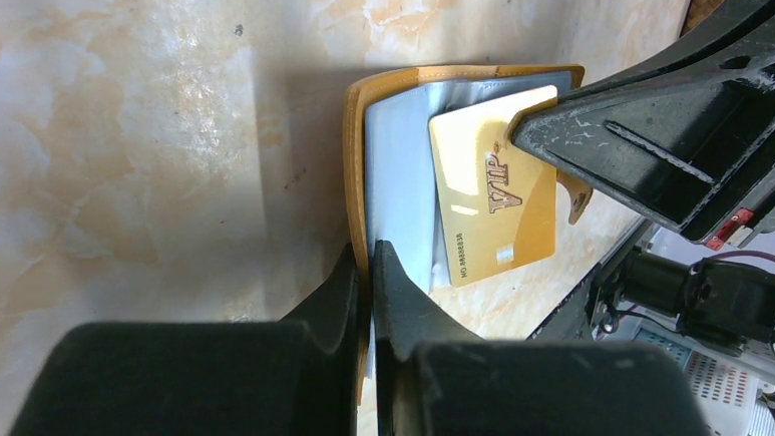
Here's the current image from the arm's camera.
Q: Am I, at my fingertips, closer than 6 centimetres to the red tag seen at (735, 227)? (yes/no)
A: no
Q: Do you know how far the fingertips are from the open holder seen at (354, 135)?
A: 4.2 centimetres
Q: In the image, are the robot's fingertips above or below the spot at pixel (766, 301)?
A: above
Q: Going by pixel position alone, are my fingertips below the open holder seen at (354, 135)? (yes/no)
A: yes
